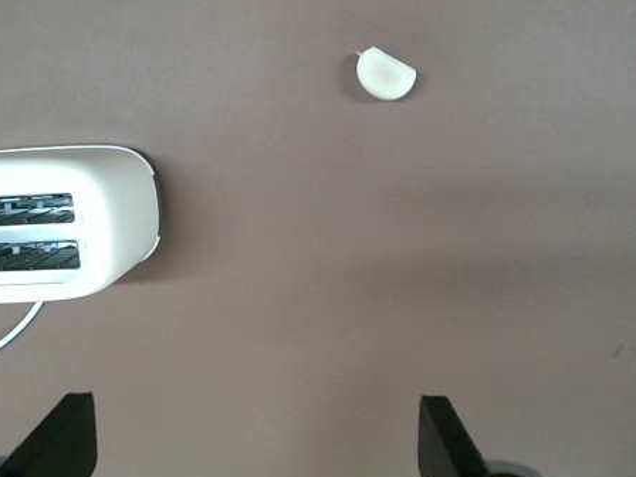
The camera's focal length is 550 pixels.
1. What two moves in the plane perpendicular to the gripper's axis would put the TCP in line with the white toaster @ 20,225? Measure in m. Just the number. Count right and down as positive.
(-0.234, -0.029)
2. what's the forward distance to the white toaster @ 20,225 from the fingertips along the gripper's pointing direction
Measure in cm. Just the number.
33.2
